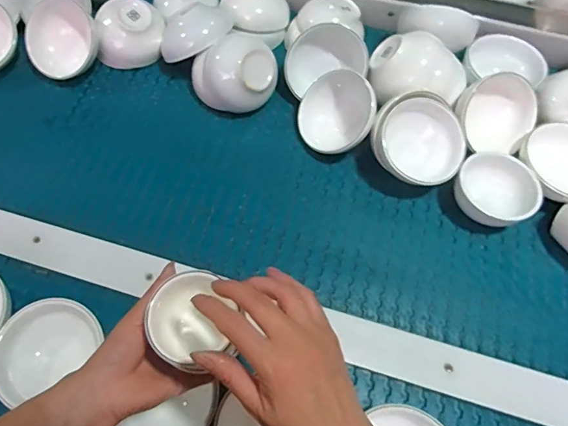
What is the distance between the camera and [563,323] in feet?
1.95

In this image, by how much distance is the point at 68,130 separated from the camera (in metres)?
0.63

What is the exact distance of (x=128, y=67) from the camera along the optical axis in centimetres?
70.0

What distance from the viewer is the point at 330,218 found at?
2.034 feet

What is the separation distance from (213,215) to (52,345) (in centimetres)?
24.9

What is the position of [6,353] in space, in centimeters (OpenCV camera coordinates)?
(-30.8, 15.6, 46.6)

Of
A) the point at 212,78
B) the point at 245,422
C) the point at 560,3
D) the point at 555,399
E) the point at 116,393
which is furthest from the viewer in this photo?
the point at 560,3

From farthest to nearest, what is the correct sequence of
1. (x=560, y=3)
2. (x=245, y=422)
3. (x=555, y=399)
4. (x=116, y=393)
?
(x=560, y=3) > (x=555, y=399) > (x=245, y=422) > (x=116, y=393)

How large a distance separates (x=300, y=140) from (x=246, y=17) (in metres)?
0.23

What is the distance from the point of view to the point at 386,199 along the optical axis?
645 millimetres

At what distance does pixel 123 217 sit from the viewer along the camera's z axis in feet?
1.91

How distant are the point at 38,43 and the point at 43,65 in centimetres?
3.3

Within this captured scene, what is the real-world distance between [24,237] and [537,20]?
85.1 cm

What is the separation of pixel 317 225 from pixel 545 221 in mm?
299

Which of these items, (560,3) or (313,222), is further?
(560,3)

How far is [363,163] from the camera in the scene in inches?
25.65

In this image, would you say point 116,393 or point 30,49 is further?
point 30,49

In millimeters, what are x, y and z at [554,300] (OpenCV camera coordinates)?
(325, 108, 605)

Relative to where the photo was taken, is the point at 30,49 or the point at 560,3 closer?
the point at 30,49

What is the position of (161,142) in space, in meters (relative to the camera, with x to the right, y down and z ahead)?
(-0.179, -0.102, 0.639)

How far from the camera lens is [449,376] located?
0.55m

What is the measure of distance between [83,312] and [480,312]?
0.47 metres

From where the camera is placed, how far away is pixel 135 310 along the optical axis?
0.37m
